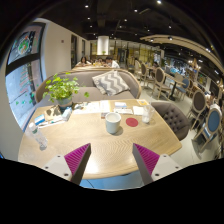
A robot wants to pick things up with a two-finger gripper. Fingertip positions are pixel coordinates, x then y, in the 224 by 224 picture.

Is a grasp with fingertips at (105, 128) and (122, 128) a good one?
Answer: No

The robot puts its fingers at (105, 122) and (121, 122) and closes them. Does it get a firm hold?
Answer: Yes

